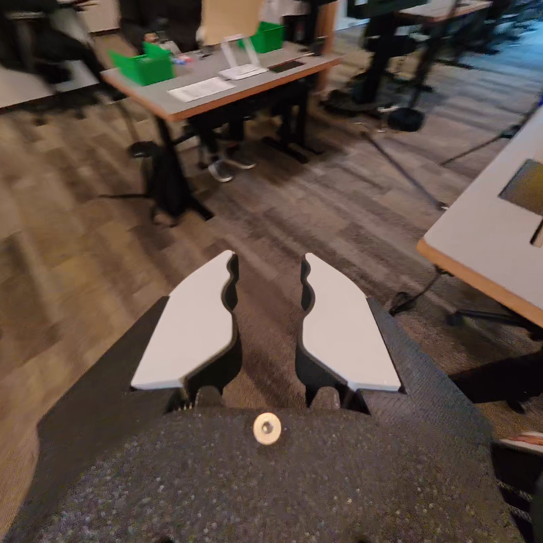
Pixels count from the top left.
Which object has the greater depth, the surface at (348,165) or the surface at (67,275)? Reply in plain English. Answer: The surface at (348,165), it's more distant.
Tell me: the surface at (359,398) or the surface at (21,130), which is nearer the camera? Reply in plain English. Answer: The surface at (359,398).
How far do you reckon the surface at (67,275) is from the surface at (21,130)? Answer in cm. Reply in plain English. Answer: Just about 224cm.
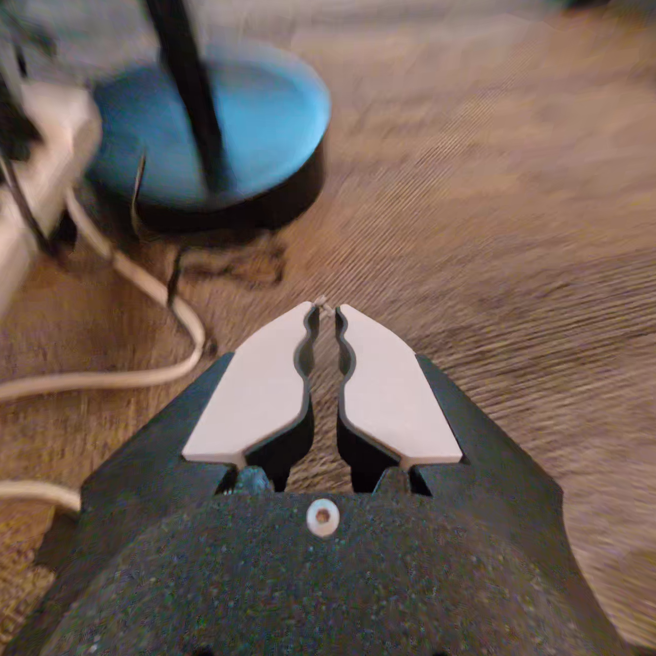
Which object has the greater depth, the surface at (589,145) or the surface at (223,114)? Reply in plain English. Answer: The surface at (589,145), it's more distant.
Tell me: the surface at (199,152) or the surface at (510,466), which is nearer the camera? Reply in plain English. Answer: The surface at (510,466).
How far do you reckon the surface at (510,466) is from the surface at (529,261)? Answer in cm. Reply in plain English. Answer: Just about 47cm.
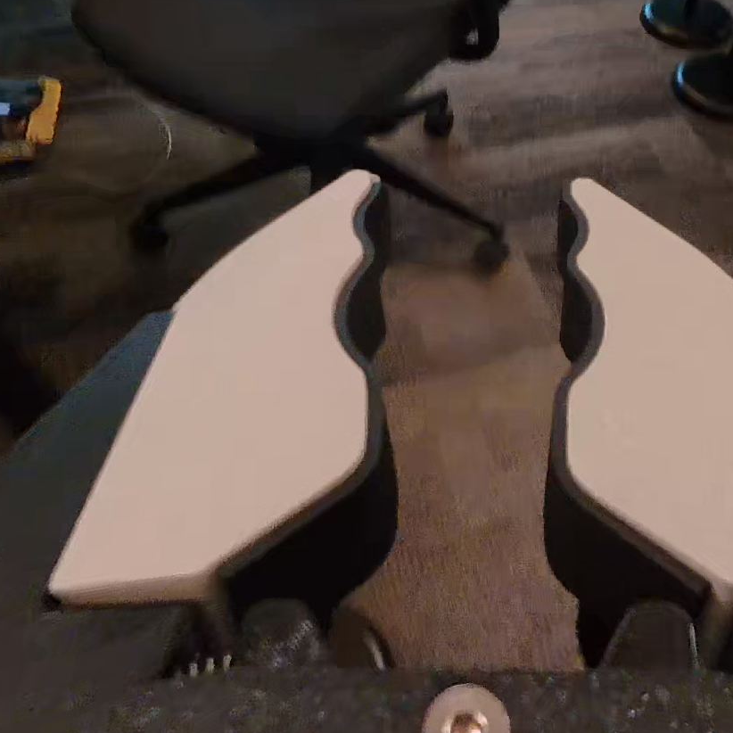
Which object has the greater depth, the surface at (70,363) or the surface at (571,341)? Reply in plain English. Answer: The surface at (70,363), it's more distant.
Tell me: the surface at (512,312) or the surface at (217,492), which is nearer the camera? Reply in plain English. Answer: The surface at (217,492).
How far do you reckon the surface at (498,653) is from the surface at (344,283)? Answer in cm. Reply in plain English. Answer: Just about 100cm.
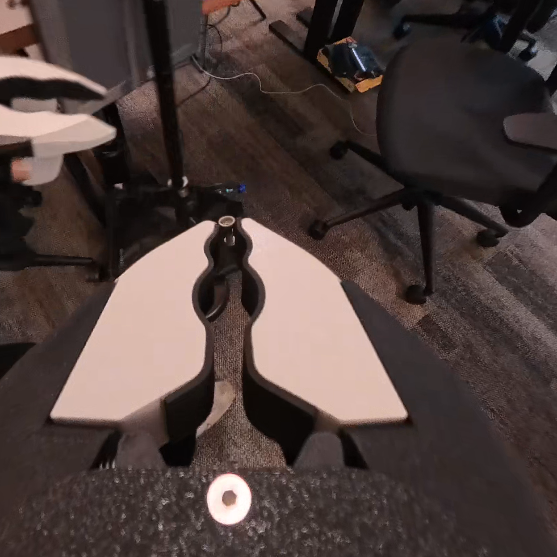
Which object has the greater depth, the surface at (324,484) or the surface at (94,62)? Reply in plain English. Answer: The surface at (94,62), it's more distant.
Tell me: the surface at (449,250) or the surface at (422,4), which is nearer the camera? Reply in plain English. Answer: The surface at (449,250).
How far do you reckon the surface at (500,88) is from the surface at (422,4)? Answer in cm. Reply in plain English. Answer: Just about 137cm.
